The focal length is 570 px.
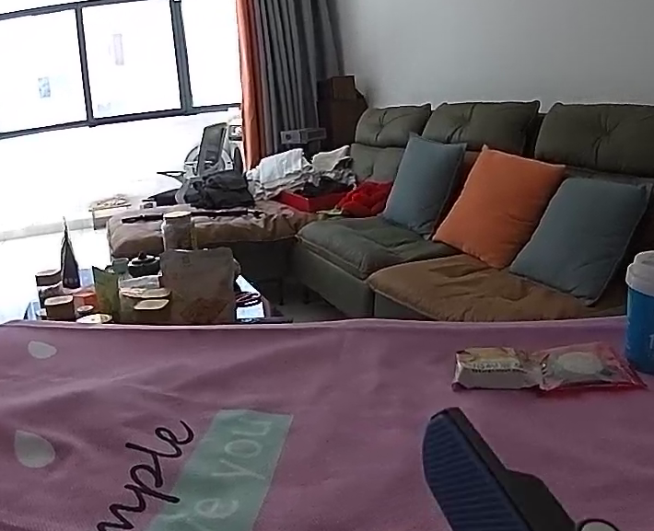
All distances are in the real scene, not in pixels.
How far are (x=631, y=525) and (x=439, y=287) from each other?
136.6 centimetres

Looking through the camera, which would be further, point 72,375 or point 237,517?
point 72,375

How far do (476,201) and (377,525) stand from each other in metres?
1.794

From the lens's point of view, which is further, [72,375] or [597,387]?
[72,375]

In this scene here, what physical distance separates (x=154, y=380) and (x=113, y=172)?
477.4 centimetres

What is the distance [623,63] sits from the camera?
5.510 feet

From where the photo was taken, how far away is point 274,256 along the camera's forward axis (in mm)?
2535

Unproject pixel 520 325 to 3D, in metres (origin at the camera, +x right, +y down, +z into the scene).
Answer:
(0.156, 0.046, 0.432)

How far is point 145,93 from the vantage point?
185.86 inches

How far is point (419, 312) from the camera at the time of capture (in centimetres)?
152.9

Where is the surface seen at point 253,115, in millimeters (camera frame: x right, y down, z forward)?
(-474, -1019, 3737)

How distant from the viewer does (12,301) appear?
2906mm

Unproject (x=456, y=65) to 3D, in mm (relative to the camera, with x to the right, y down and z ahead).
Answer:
(675, -966, 2638)

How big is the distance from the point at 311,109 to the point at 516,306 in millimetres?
2762

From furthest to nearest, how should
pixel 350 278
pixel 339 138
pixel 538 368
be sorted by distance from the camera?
1. pixel 339 138
2. pixel 350 278
3. pixel 538 368

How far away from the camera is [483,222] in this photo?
187.1 cm

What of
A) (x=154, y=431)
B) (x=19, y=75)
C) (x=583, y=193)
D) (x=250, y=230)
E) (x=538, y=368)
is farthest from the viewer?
(x=19, y=75)

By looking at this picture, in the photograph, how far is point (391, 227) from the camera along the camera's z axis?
7.378 feet

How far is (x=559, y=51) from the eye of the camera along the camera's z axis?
1958 mm

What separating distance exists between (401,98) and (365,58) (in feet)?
1.714

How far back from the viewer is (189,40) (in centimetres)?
473.5

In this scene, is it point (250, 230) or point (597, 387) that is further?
point (250, 230)

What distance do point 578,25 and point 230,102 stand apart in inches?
145.13
